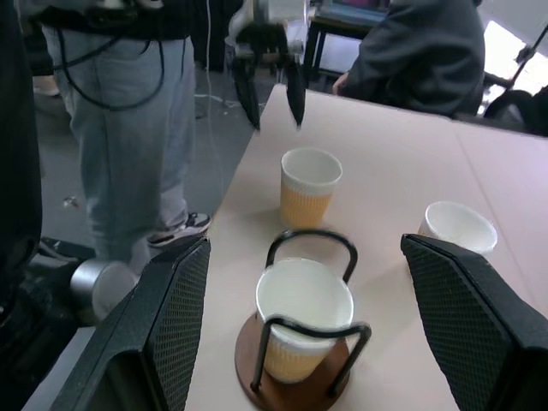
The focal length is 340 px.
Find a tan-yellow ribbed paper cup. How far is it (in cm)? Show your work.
Pixel: (311, 170)
Opposite edges: (282, 187), (335, 187)
Apparent size = 335 - 282 = 53 px
Actual size ≈ 6.0 cm
Depth = focal length × actual size / apparent size = 340 × 6.0 / 53 = 38.5 cm
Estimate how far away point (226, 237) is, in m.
0.406
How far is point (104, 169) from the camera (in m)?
0.733
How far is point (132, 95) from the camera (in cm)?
64.9
